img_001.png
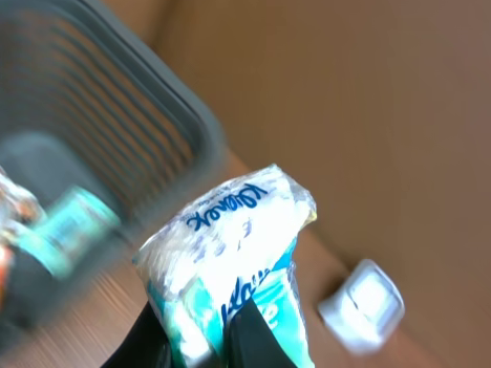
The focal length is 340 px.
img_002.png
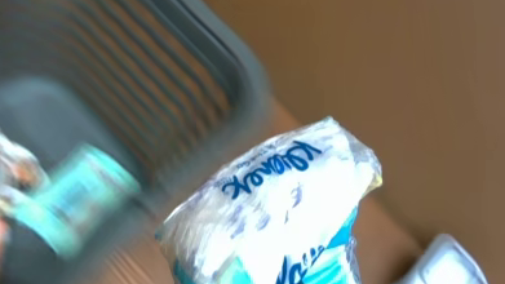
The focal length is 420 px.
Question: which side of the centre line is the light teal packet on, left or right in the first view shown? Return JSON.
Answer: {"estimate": "left"}

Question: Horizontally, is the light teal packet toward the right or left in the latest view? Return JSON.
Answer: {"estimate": "left"}

